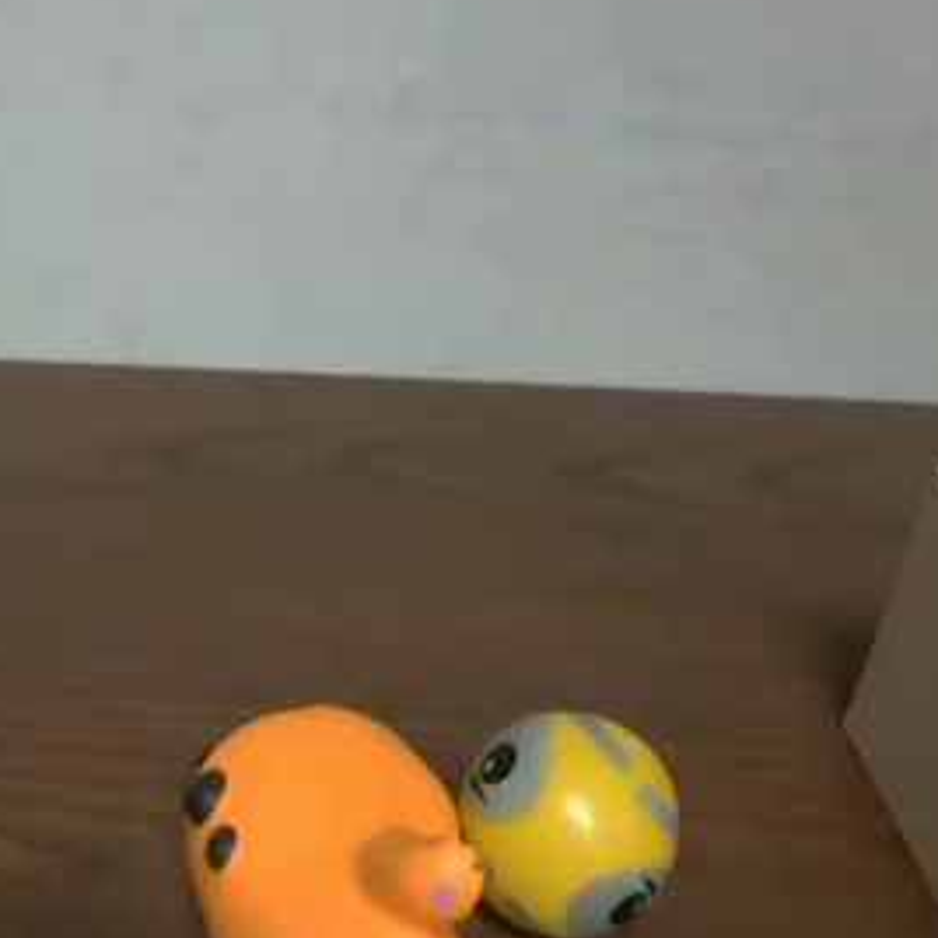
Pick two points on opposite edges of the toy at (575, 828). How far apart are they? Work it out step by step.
True size ≈ 5.8 cm
Endpoints: (533, 715), (612, 928)
Apparent size = √((612 − 533)² + (928 − 715)²) = 227 px
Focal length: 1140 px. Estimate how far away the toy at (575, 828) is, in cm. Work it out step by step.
Depth = focal length × true size ÷ apparent size = 1140 × 5.8 ÷ 227 = 29.1 cm
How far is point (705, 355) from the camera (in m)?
0.636
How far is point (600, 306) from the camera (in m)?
0.614
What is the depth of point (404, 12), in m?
0.528
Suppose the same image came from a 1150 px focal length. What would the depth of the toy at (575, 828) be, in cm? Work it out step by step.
Depth = focal length × true size ÷ apparent size = 1150 × 5.8 ÷ 227 = 29.4 cm
